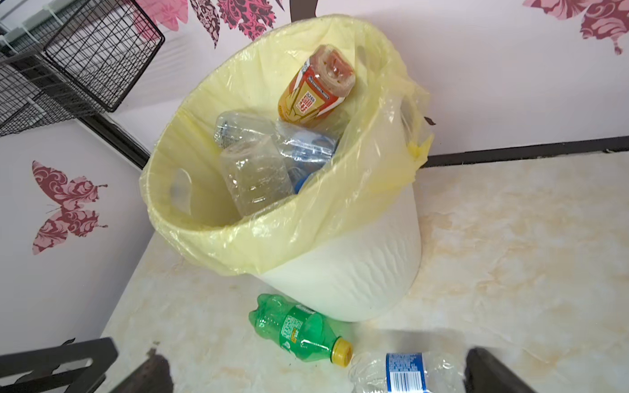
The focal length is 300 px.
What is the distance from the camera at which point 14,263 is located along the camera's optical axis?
0.59m

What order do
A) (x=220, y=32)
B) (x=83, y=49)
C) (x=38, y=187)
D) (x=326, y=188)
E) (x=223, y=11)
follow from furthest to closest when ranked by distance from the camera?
(x=38, y=187) → (x=83, y=49) → (x=220, y=32) → (x=223, y=11) → (x=326, y=188)

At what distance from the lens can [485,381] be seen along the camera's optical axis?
0.09 meters

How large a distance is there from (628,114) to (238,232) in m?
0.56

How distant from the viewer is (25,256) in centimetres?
60.1

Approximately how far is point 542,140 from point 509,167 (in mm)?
80

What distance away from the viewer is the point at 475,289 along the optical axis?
40.0 centimetres

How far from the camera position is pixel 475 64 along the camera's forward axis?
1.406ft

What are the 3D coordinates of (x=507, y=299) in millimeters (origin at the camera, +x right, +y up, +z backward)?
(242, -121, -379)

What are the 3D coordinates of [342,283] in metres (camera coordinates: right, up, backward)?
(0.029, -0.085, -0.317)

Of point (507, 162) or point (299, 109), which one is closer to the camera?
point (299, 109)

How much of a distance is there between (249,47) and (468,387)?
384mm

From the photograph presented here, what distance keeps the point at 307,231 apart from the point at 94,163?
2.357ft

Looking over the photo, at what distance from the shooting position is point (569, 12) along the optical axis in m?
0.36

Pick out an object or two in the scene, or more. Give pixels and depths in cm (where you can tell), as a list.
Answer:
- round cream-white plastic bin (355, 274): 31.5 cm
- clear crumpled plastic bottle (407, 382)
- green see-through plastic bottle (295, 330)
- beige marble-look tabletop (575, 265): 36.9 cm

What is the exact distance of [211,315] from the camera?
55.8 cm

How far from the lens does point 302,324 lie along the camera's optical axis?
411 millimetres

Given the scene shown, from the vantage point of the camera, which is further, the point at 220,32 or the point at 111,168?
the point at 111,168
